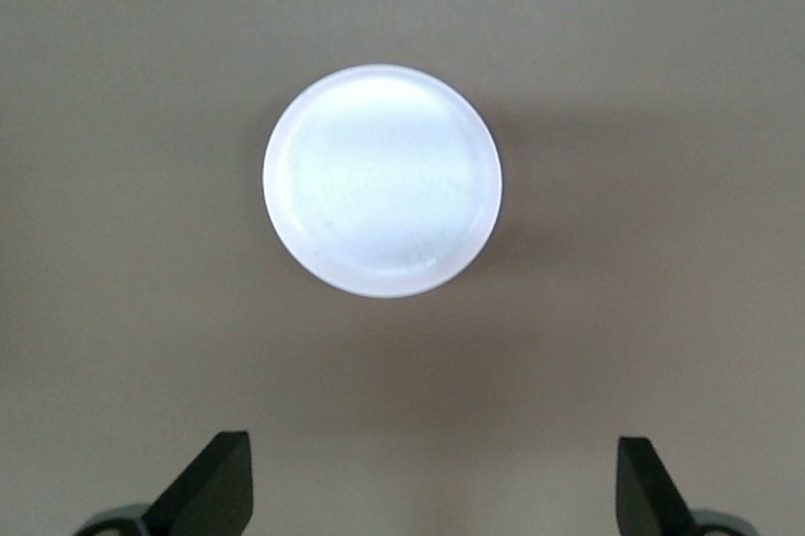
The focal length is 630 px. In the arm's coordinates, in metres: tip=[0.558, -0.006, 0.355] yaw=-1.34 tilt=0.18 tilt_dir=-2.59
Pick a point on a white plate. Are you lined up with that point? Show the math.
White plate: pixel (382, 174)
Where the gripper would land: (437, 176)
Error right in the picture ~ -0.045 m
Error up in the picture ~ 0.002 m
Picture right, in the arm's axes = (cos(yaw), sin(yaw)) = (cos(-1.34), sin(-1.34)) = (0.229, -0.973)
Picture up, in the arm's axes = (-sin(yaw), cos(yaw)) = (0.973, 0.229)
Move = error right * picture right + error up * picture up = -0.045 * (0.229, -0.973) + 0.002 * (0.973, 0.229) = (-0.008, 0.044) m
New position = tip + move = (0.558, -0.006) + (-0.008, 0.044) = (0.550, 0.038) m
Length of the move = sqrt((-0.008)**2 + 0.044**2) = 0.045 m
Lined up (within 0.02 m)? 0.045 >= 0.02, so no
